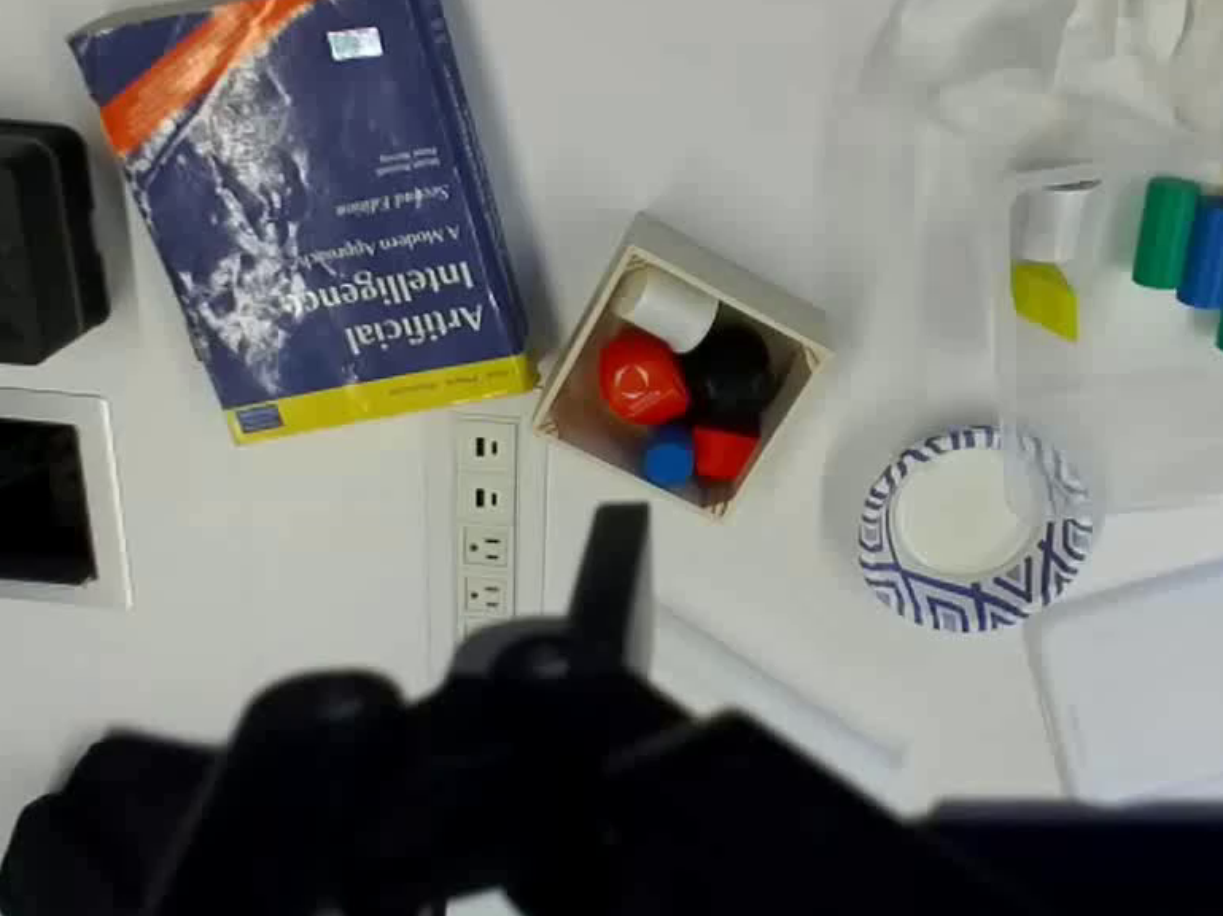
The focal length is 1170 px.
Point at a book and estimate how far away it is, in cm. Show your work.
Location: (355, 158)
Endpoints: (155, 248), (481, 162)
Span in pixels = sqrt((481 - 155)^2 + (248 - 162)^2) = 337 px
Real span: about 19.0 cm
Depth = focal length * real span / span in pixels = 1170 * 19.0 / 337 = 66.0 cm
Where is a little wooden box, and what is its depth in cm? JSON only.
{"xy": [737, 288], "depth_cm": 69.0}
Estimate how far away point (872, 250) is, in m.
0.708
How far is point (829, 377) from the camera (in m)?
0.744
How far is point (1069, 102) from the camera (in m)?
0.640
